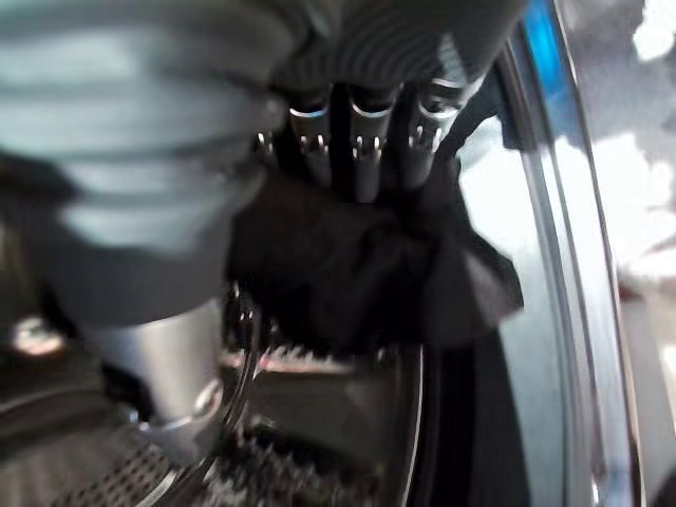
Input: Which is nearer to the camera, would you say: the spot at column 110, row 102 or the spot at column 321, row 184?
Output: The spot at column 110, row 102.
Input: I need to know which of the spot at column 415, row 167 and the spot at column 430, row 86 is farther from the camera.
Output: The spot at column 415, row 167.
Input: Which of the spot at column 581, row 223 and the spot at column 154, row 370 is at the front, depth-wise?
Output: The spot at column 154, row 370.
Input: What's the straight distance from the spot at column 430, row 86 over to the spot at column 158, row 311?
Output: 83 mm.
